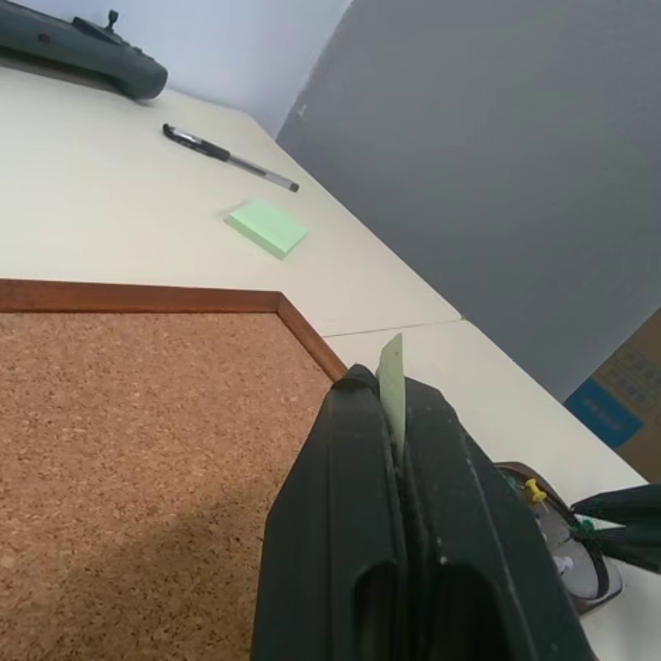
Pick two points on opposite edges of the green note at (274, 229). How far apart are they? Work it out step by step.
Physical span: about 5.3 cm
Edges: (241, 207), (295, 243)
Apparent span = sqrt((295 - 241)^2 + (243 - 207)^2) = 65 px
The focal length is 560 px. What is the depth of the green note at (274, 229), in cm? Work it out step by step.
Distance = focal length * physical span / apparent span = 560 * 5.3 / 65 = 45.7 cm
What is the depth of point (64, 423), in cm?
18.6
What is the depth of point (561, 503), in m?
0.344
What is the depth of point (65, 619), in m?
0.139
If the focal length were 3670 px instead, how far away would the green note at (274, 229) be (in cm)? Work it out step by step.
Distance = focal length * physical span / apparent span = 3670 * 5.3 / 65 = 299.2 cm
